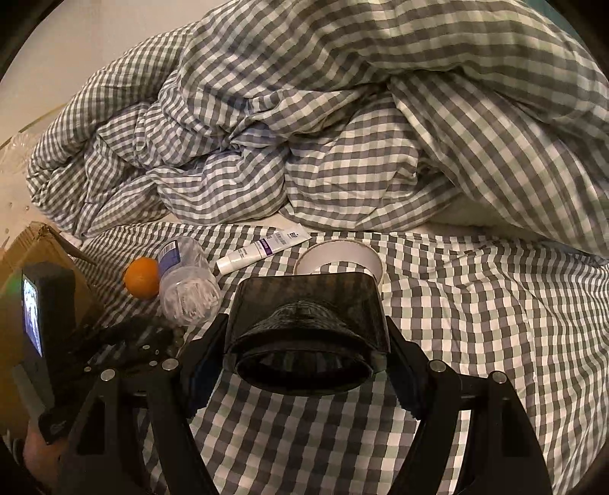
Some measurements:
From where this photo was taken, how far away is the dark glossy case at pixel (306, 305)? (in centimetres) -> about 8.9 centimetres
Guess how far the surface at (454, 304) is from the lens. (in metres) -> about 0.185 metres
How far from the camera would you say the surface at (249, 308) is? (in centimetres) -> about 9.4 centimetres
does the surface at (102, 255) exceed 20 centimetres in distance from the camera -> yes
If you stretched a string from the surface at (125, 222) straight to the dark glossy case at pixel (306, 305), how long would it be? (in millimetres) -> about 469 millimetres
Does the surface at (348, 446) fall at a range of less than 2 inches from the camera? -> no
